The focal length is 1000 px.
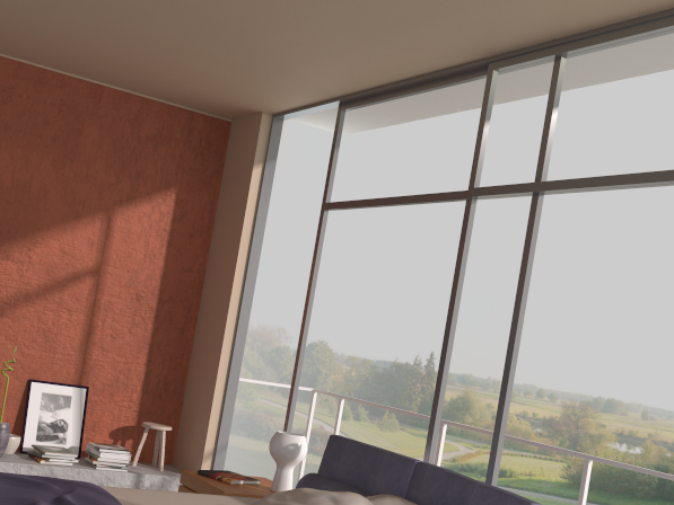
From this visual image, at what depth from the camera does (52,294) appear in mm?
7621

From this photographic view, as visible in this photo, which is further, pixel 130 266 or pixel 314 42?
pixel 130 266

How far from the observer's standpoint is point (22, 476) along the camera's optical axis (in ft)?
15.2

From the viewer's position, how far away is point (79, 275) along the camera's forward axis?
25.4ft

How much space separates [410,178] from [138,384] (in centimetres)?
1749

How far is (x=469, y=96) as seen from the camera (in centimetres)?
646

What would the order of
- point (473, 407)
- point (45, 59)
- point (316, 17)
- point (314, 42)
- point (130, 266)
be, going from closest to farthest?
point (316, 17)
point (314, 42)
point (45, 59)
point (130, 266)
point (473, 407)

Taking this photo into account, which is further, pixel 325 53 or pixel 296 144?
pixel 296 144

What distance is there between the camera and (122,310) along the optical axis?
7.89 m

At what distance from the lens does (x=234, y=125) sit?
8.31 m

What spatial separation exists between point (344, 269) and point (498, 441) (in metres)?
19.9

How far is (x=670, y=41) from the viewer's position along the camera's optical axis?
4910 mm

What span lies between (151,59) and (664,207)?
63.0 feet

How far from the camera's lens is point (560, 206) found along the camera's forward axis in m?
24.2

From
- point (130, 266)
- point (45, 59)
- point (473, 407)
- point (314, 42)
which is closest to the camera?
point (314, 42)

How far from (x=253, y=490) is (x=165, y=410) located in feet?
8.83

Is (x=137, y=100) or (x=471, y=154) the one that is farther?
(x=471, y=154)

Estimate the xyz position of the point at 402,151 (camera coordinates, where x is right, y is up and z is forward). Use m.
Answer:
(1.62, 2.49, 24.98)

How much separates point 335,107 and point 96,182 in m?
1.97

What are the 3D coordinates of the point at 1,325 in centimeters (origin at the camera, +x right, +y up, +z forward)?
(-249, -54, 743)

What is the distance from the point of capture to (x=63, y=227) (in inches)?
302

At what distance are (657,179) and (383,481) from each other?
1943mm

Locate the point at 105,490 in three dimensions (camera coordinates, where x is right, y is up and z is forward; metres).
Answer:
(-1.10, -1.13, 4.68)
